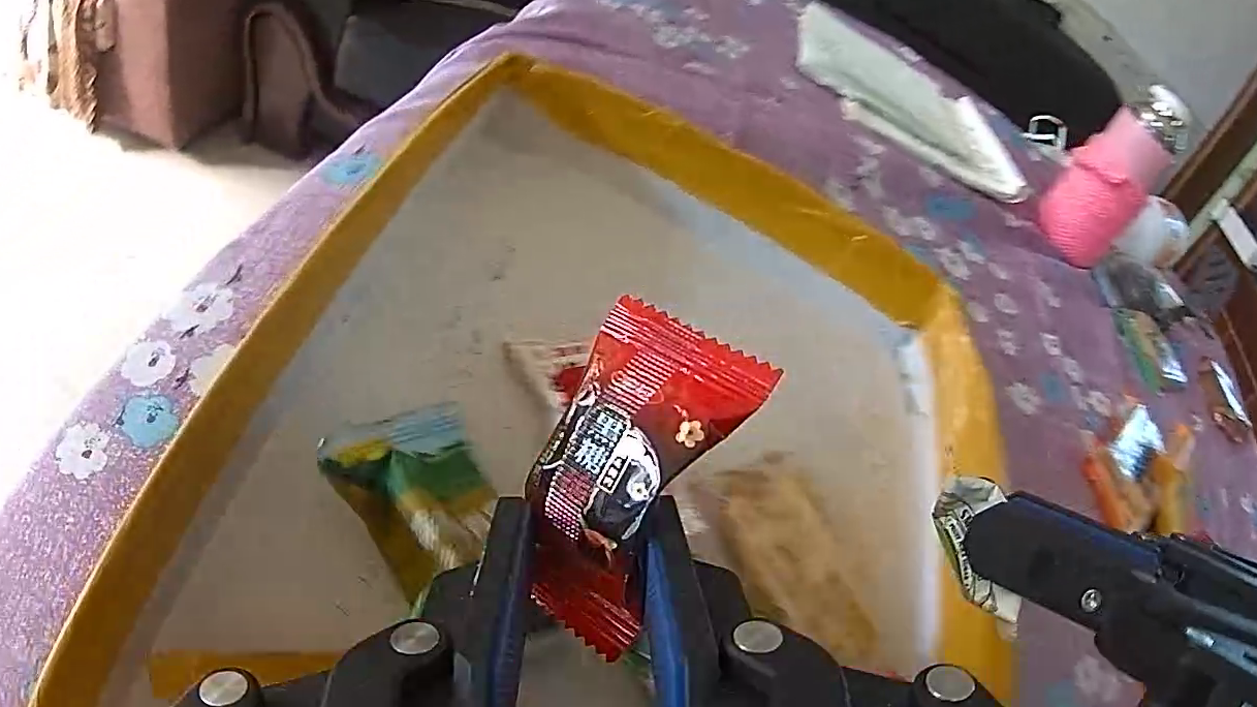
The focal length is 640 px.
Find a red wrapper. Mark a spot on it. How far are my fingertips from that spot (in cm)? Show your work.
Where the fingertips would meet: pixel (582, 518), depth ~ 13.1 cm
Red wrapper: pixel (663, 394), depth ~ 11.2 cm
Forward = object depth - fingertip depth = 11.2 - 13.1 = -1.9 cm
Right of the fingertips ~ 1.4 cm
Down from the fingertips ~ -2.7 cm
Straight-line distance = sqrt(forward**2 + right**2 + down**2) = sqrt((-1.9)**2 + 1.4**2 + (-2.7)**2) = 3.6 cm
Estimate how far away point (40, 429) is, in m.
0.753
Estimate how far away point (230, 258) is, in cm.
19.0
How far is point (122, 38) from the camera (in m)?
0.934
